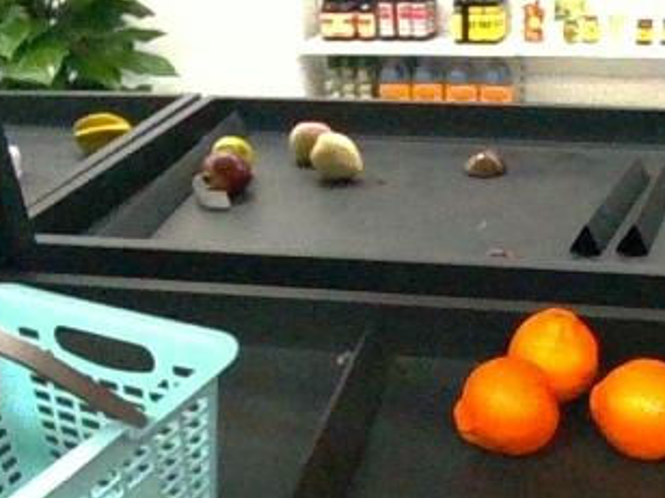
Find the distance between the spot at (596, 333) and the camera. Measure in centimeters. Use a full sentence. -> From where the picture was taken, the spot at (596, 333) is about 87.5 cm away.
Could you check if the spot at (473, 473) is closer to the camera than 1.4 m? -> Yes
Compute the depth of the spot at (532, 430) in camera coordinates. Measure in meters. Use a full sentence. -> The spot at (532, 430) is at a depth of 0.763 m.
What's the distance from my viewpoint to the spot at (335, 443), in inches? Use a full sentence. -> The camera sees the spot at (335, 443) at a depth of 30.1 in.
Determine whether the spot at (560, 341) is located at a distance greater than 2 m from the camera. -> No
